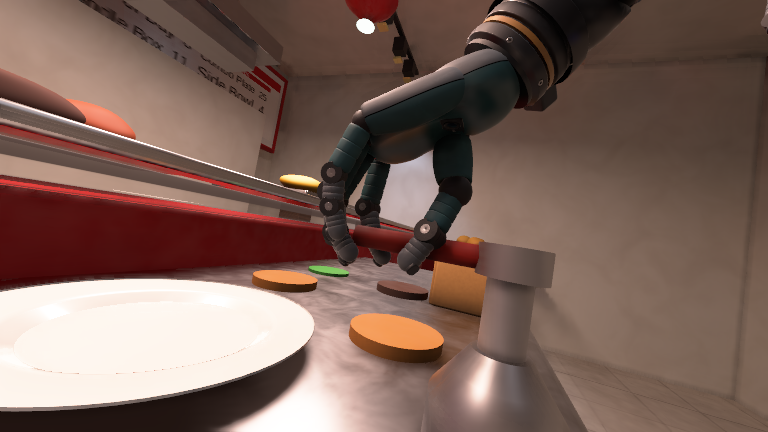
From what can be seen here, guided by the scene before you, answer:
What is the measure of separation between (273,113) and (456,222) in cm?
311.4

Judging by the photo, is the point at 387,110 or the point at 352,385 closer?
the point at 387,110

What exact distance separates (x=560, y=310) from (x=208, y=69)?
480.0 cm

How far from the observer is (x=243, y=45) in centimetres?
271.5

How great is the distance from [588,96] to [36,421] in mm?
4272

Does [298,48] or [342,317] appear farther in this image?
[298,48]

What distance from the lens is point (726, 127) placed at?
2.815 metres

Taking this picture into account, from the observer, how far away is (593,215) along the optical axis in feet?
10.192

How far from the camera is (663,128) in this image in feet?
9.793

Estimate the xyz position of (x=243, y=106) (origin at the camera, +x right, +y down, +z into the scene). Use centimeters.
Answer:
(-177.6, -138.4, 357.4)

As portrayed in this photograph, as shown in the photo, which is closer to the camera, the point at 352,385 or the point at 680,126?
the point at 352,385

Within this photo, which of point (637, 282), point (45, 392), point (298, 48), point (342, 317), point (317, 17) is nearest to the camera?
point (45, 392)

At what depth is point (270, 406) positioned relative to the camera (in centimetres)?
17.9

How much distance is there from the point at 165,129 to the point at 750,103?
226.52 inches

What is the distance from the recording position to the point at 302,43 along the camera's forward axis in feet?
12.522

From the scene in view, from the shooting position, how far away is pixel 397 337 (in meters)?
0.301

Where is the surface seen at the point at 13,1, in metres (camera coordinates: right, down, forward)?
(-2.422, -1.402, 1.849)

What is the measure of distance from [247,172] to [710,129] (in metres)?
5.206

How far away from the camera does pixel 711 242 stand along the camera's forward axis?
9.042 ft

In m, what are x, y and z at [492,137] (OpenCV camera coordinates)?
(1.366, -0.988, 3.560)

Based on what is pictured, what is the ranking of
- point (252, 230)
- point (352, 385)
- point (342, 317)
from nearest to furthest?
1. point (352, 385)
2. point (342, 317)
3. point (252, 230)

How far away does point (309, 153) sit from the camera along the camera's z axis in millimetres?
4471

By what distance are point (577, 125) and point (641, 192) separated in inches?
38.27
